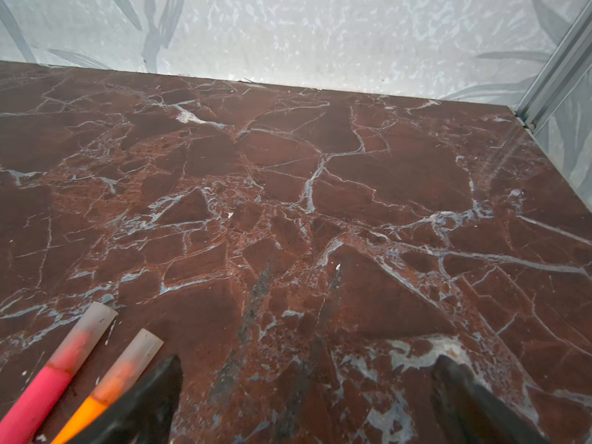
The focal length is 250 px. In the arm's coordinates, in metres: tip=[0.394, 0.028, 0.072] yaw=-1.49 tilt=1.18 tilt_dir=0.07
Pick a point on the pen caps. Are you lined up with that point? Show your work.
Pen caps: pixel (89, 330)
Spot straight below the gripper: (297, 397)
Gap right in the image ≈ -0.123 m
Gap up in the image ≈ 0.029 m
Image right, in the arm's axes = (cos(yaw), sin(yaw)) = (cos(-1.49), sin(-1.49)) = (0.081, -0.997)
Image up, in the arm's axes = (-sin(yaw), cos(yaw)) = (0.997, 0.081)
Move = gap right × image right + gap up × image up = -0.123 × (0.081, -0.997) + 0.029 × (0.997, 0.081) = (0.019, 0.125) m
New position = tip + move = (0.394, 0.028) + (0.019, 0.125) = (0.413, 0.153) m
Length of the move = √(0.019² + 0.125²) = 0.126 m
Lined up (within 0.02 m)? 0.126 ≥ 0.02, so no
